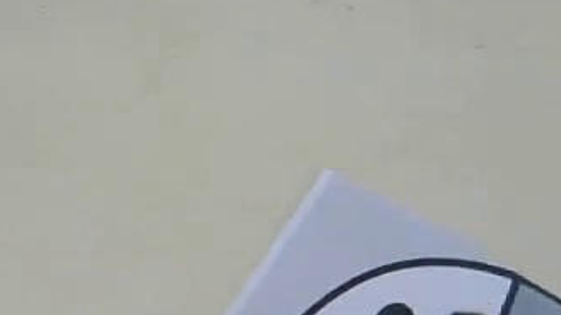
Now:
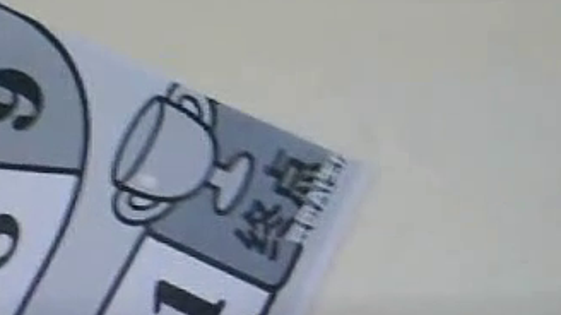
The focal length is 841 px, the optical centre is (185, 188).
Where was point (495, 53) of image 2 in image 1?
out of view
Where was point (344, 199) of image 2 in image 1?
out of view
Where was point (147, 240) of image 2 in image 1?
out of view
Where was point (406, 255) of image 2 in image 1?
out of view
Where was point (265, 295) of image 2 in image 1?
out of view
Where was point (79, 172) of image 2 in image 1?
out of view
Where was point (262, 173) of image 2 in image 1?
out of view
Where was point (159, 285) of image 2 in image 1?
out of view
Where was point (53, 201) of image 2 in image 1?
out of view
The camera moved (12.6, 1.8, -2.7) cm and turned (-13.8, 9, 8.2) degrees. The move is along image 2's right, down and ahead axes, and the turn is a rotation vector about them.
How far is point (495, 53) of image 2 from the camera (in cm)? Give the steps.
Same point in image 1: out of view, so can't triangulate
Depth ≈ 26.9 cm
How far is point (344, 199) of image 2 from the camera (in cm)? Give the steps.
Same point in image 1: out of view, so can't triangulate
Depth ≈ 26.4 cm
